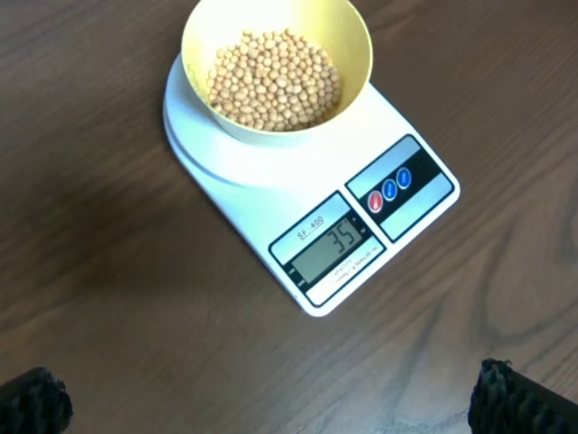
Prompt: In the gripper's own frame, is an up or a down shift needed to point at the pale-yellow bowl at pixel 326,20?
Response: up

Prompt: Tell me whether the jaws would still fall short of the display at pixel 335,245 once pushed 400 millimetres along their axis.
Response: no

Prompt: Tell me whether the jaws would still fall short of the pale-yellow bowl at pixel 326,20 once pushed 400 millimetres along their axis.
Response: no

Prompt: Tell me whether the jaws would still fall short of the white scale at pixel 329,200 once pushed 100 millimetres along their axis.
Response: yes

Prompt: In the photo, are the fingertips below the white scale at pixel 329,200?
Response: yes

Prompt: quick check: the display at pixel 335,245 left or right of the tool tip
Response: right

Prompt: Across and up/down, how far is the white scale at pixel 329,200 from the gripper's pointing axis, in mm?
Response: right: 41 millimetres, down: 39 millimetres

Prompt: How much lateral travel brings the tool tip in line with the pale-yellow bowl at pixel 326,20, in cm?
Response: right: 3.7 centimetres

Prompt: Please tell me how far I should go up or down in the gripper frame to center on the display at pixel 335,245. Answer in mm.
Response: down: 65 millimetres

